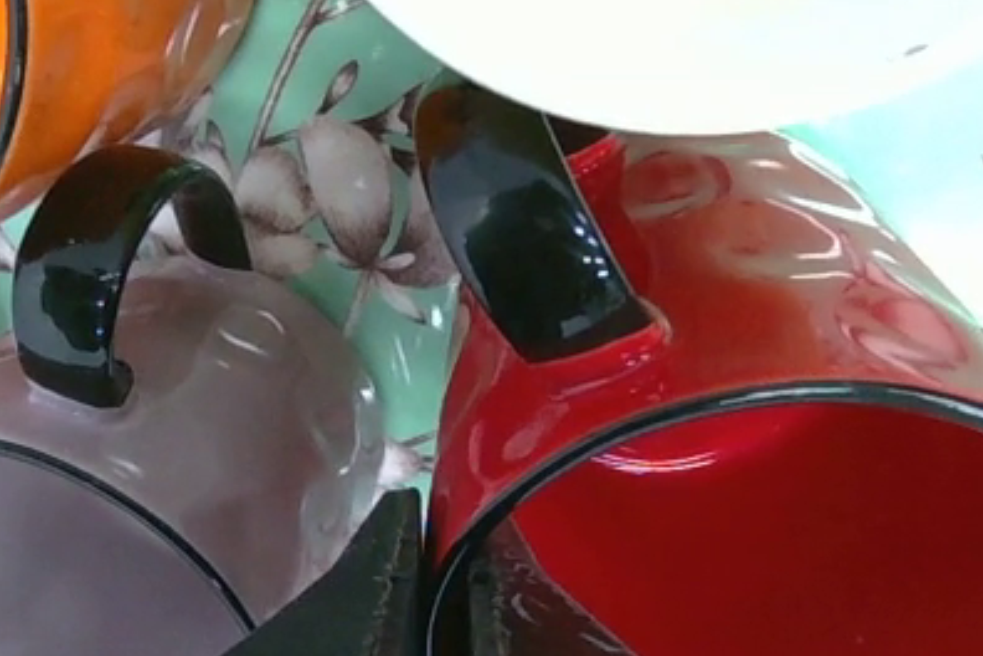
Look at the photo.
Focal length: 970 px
Which side of the mug seen at 740,463 is the midpoint between the mug seen at 740,463 and the black handle seen at 107,197, left or right?
A: right
B: left
Answer: B
Knock the black handle seen at 107,197 into the mug seen at 740,463: which way does the mug seen at 740,463 go on camera, right or left?
A: right
B: left
Answer: A
